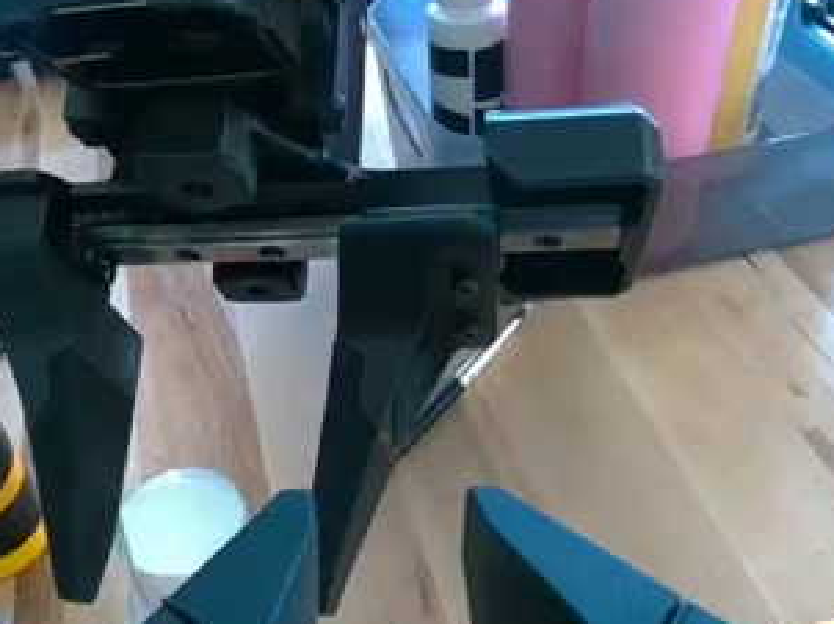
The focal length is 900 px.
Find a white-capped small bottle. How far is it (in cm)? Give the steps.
Pixel: (470, 9)
Edges: (429, 35), (503, 35)
Span in pixels = 503 - 429 = 74 px
Actual span ≈ 2.8 cm
Depth = focal length × actual span / span in pixels = 900 × 2.8 / 74 = 34.1 cm
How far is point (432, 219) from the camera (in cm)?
17.1
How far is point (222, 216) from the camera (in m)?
0.199
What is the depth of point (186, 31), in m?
0.150
